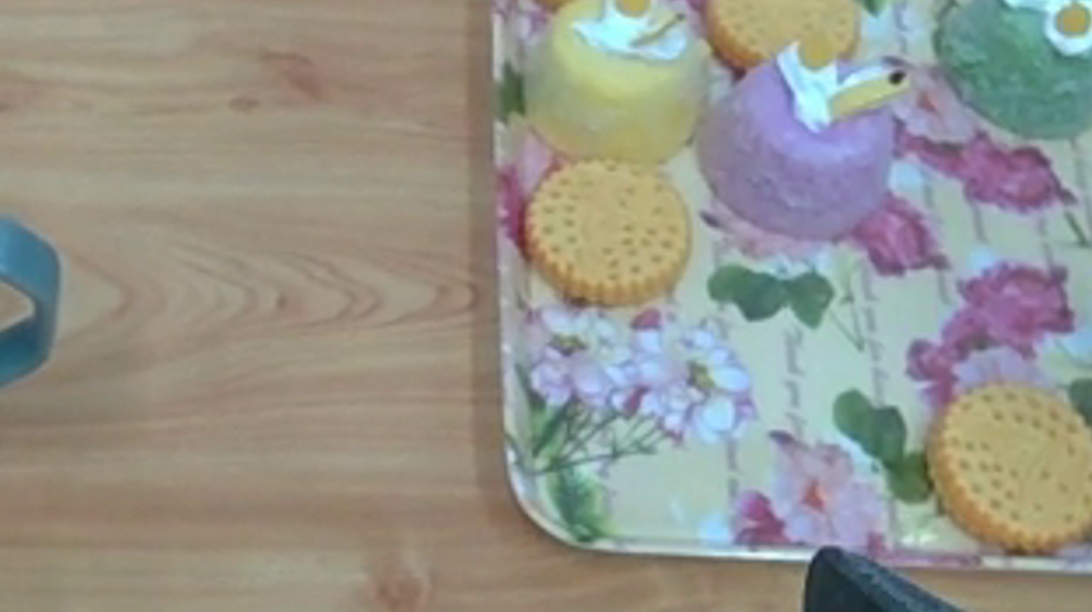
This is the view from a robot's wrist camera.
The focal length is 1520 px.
**Question:** For the purple cake at pixel (799,134) to have a smaller x coordinate than the yellow cake at pixel (624,57), which way must the x-axis increase across the image: right or left?
**Answer:** left

**Question:** Would pushing the purple cake at pixel (799,134) toward the yellow cake at pixel (624,57) send it rightward in this image?
**Answer:** no

